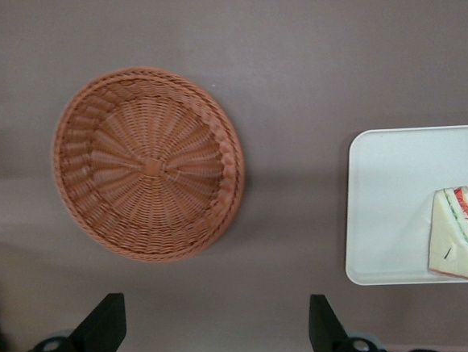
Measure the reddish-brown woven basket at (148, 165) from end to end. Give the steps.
Physical span ≈ 29.1 cm
Opposite edges: (148, 68), (148, 261)
Span in pixels = 261 - 68 = 193 px
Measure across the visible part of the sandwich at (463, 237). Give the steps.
Physical span ≈ 14.4 cm
Opposite edges: (463, 186), (463, 277)
Span in pixels = 277 - 186 = 91 px
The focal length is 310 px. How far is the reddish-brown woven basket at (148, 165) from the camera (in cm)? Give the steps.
Depth = focal length * physical span / span in pixels = 310 * 29.1 / 193 = 46.7 cm
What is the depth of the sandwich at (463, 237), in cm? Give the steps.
Depth = focal length * physical span / span in pixels = 310 * 14.4 / 91 = 49.1 cm
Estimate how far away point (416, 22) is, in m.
0.444
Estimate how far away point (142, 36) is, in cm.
46.7
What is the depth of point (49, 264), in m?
0.578
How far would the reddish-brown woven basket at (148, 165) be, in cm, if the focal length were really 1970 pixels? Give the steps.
Depth = focal length * physical span / span in pixels = 1970 * 29.1 / 193 = 297.0 cm
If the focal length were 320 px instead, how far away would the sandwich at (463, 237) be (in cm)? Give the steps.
Depth = focal length * physical span / span in pixels = 320 * 14.4 / 91 = 50.6 cm
